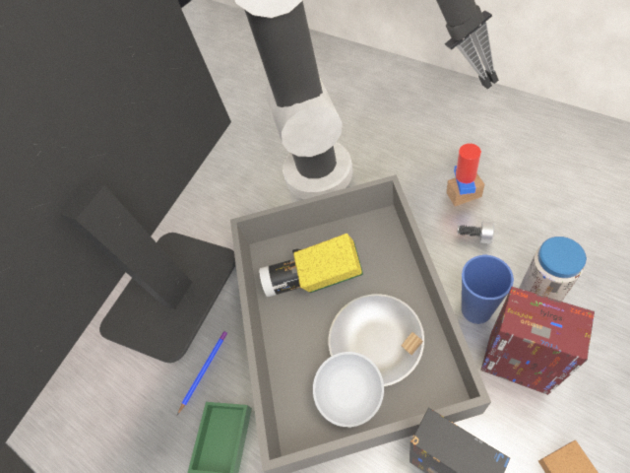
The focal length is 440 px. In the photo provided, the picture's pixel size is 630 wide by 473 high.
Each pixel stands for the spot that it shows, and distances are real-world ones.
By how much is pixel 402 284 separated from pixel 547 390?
10.45 inches

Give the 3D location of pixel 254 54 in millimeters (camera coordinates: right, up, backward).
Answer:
(-154, 467, -1159)

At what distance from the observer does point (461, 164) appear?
2.398ft

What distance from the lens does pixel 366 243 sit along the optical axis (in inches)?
31.13

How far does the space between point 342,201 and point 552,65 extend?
51.6 cm

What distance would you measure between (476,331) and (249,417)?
368 mm

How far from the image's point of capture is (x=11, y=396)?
572 mm

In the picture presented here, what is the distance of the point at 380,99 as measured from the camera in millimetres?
993

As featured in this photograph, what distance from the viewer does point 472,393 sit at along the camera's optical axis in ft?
1.960

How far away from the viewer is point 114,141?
0.611 m

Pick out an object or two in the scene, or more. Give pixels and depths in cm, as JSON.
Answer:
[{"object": "cylinder", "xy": [468, 163], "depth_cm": 71.9}, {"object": "sponge", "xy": [328, 263], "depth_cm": 67.5}, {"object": "bolt", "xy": [478, 232], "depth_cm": 73.9}, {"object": "cup", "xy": [486, 284], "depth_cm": 66.3}]

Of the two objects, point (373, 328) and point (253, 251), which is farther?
point (253, 251)

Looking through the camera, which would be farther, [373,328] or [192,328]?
[192,328]

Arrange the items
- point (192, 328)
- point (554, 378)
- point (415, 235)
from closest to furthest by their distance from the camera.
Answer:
1. point (554, 378)
2. point (415, 235)
3. point (192, 328)

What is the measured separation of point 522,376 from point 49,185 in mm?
647

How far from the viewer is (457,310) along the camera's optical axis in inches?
27.40

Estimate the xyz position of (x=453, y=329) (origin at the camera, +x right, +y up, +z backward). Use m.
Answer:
(0.194, -0.131, -0.606)

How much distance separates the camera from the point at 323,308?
738mm
